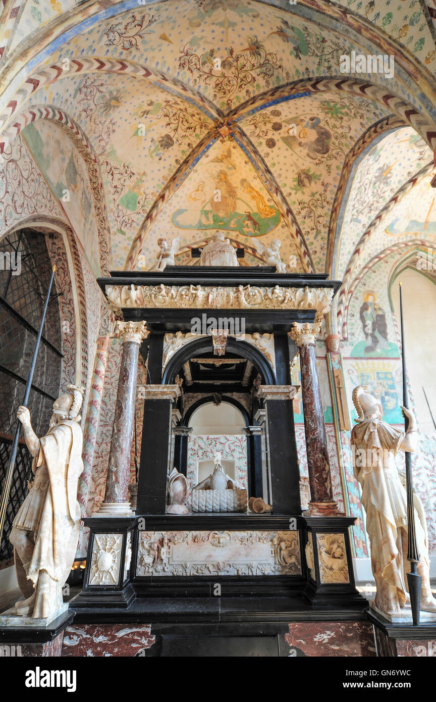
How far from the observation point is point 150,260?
10422mm

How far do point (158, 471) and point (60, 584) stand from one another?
209cm

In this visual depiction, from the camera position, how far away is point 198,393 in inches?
346

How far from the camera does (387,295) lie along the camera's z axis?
36.7ft

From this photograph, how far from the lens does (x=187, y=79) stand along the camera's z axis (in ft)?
25.9

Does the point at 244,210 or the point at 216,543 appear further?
the point at 244,210

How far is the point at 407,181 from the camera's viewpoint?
9297 millimetres

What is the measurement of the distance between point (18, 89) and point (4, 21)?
0.64 metres

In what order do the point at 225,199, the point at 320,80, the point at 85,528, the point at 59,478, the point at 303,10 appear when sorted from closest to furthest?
the point at 59,478, the point at 303,10, the point at 320,80, the point at 85,528, the point at 225,199

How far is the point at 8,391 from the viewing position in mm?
7160

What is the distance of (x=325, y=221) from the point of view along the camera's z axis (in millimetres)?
9664

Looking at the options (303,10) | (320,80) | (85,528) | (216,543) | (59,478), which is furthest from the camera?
(85,528)

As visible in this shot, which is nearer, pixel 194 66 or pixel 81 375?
pixel 194 66

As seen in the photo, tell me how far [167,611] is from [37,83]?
21.3 feet

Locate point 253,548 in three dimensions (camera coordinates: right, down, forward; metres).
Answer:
(0.43, 2.42, 4.95)

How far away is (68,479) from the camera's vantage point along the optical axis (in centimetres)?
361

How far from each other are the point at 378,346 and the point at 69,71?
8.86 meters

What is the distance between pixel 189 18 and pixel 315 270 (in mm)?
5630

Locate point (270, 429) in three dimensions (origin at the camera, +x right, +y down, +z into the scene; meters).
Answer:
(0.73, 1.09, 5.64)

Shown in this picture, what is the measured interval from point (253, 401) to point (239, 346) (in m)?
2.43

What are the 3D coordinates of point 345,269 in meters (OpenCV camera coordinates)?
(3.18, -2.01, 10.03)

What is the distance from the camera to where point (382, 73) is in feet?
17.7

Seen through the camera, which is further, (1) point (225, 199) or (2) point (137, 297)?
(1) point (225, 199)
